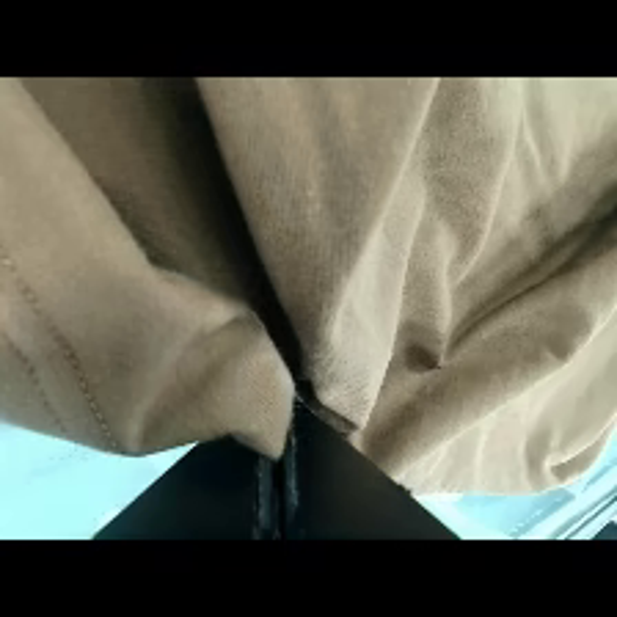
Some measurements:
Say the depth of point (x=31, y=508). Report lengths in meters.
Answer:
About 0.157 m from the camera.
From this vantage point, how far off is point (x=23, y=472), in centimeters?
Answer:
The camera is 15.0 cm from point (x=23, y=472).
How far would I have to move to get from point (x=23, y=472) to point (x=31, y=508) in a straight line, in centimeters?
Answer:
Looks like 1.2 cm.
